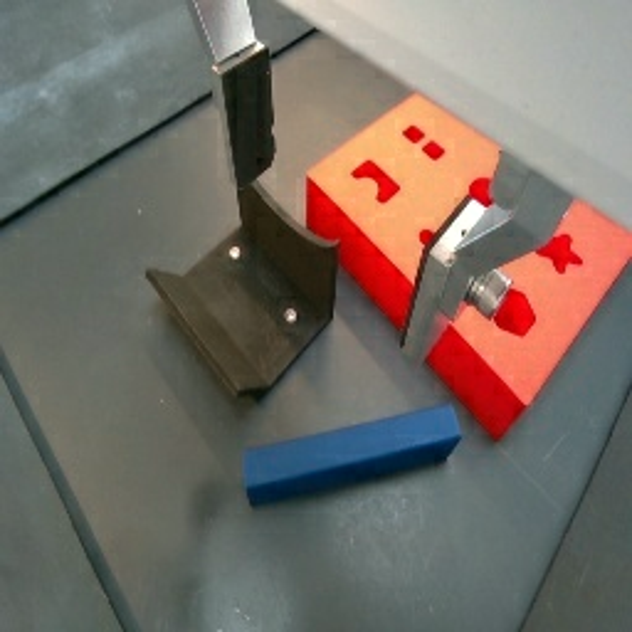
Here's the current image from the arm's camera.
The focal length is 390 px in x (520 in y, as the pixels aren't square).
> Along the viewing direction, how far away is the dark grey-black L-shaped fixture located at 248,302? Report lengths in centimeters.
34.2
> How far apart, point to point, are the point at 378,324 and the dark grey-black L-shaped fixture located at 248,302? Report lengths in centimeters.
11.7
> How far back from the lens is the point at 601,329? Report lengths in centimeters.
34.4
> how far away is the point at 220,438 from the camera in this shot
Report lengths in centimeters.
29.6
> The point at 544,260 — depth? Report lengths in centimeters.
31.2
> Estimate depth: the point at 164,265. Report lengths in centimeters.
36.8
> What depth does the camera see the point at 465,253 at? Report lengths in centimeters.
10.5
